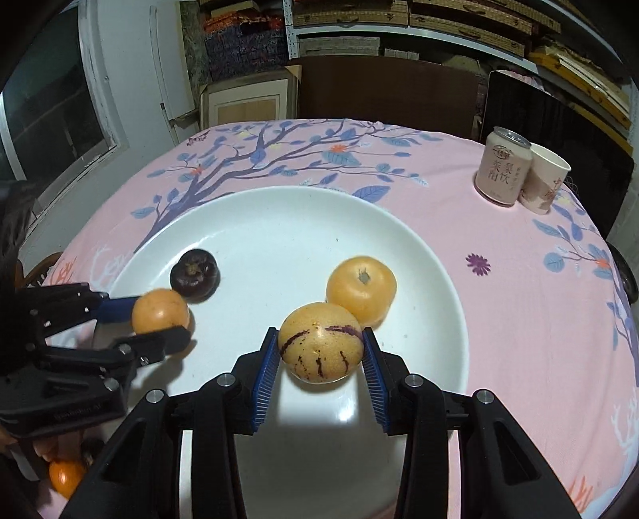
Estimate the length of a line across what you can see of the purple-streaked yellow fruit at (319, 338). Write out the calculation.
Actual span ≈ 3.9 cm
Edge pixels: (316, 302), (324, 383)
Span in pixels = sqrt((324 - 316)^2 + (383 - 302)^2) = 81 px
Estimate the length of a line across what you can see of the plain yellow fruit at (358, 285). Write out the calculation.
Actual span ≈ 4.0 cm
Edge pixels: (335, 268), (389, 308)
Span in pixels = sqrt((389 - 335)^2 + (308 - 268)^2) = 67 px
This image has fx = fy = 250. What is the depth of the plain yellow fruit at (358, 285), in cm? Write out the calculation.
Distance = focal length * actual span / span in pixels = 250 * 4.0 / 67 = 14.9 cm
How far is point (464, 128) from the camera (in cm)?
83.7
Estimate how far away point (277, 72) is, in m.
0.90
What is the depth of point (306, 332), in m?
0.11
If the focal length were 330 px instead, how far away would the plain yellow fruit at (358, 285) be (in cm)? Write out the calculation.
Distance = focal length * actual span / span in pixels = 330 * 4.0 / 67 = 19.7 cm
